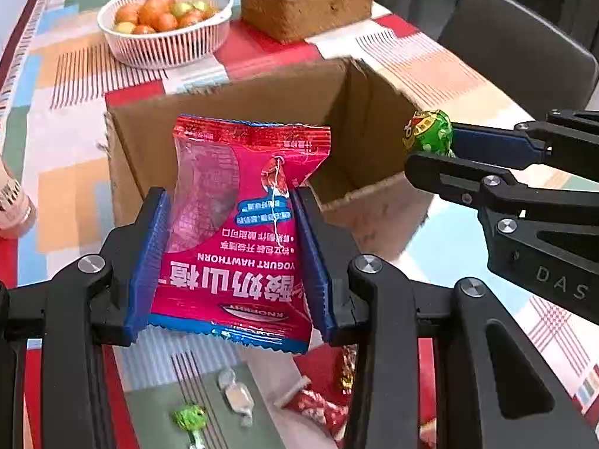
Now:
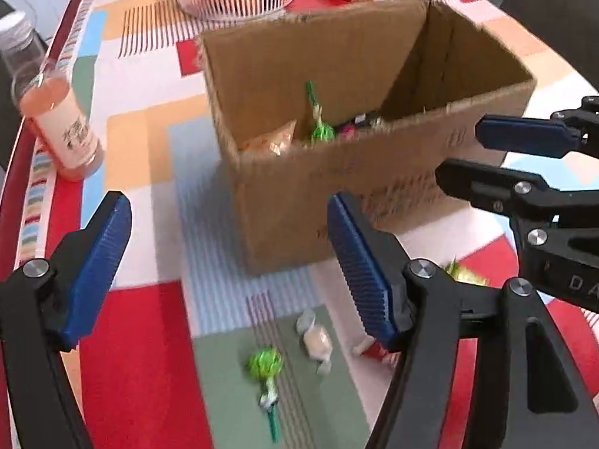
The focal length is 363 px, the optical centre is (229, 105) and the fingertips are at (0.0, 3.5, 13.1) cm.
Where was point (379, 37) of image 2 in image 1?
[297, 101]
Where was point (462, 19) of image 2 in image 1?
[381, 80]
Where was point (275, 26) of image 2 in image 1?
[185, 98]
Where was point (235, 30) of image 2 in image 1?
[147, 100]
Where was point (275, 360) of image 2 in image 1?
[198, 415]
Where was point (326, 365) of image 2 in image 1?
[248, 418]
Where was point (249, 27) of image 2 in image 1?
[157, 103]
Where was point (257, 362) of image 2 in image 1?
[182, 417]
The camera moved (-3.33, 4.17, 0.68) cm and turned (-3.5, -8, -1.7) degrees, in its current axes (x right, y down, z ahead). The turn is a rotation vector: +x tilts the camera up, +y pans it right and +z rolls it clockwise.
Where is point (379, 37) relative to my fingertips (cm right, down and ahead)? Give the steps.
Match in image 1: (297, 101)
Lens distortion: too large to triangulate
Estimated depth ≈ 31.4 cm
Right of the camera ≈ 14.1 cm
Down from the camera ≈ -6.3 cm
From the fingertips = (right, down, depth) - fingertips = (14.1, -6.3, 31.4) - (0.0, 3.5, 13.1) = (14.1, -9.8, 18.3) cm
Between the fingers? no
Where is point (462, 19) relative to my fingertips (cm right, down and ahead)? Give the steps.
Match in image 1: (381, 80)
Lens distortion: too large to triangulate
Estimated depth ≈ 26.5 cm
Right of the camera ≈ 20.6 cm
Down from the camera ≈ -7.5 cm
From the fingertips = (right, down, depth) - fingertips = (20.6, -7.5, 26.5) - (0.0, 3.5, 13.1) = (20.6, -11.0, 13.4) cm
Between the fingers? no
